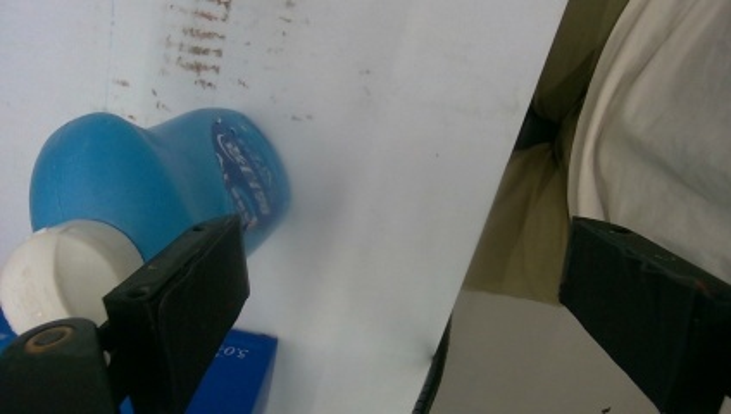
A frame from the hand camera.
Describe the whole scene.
A light blue bottle with a white cap lies on a white surface with some brownish marks, near a dark blue box. Black gripper fingers reach in from the lower left and the right. Beyond the edge of the surface, there is beige and olive-brown fabric.

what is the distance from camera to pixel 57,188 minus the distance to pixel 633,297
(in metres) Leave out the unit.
0.045

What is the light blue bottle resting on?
A white surface.

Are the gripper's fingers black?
Yes, they are black.

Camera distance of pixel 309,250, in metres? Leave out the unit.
0.303

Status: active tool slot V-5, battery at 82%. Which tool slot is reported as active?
The active tool slot is V-5.

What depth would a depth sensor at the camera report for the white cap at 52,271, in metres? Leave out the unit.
0.096

